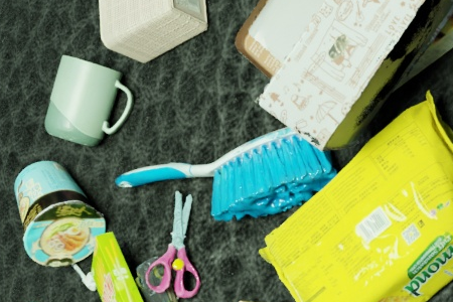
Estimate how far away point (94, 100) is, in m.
1.198
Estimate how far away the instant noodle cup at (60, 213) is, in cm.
124.7
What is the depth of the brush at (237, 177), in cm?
106.2
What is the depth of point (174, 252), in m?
1.101
